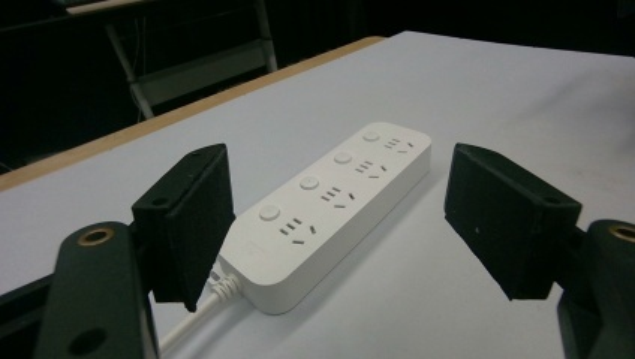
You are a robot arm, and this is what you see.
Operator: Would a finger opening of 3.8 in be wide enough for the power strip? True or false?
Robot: True
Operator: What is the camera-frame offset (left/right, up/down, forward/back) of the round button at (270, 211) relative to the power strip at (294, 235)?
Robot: Left by 0.8 in, up by 0.6 in, forward by 0.8 in
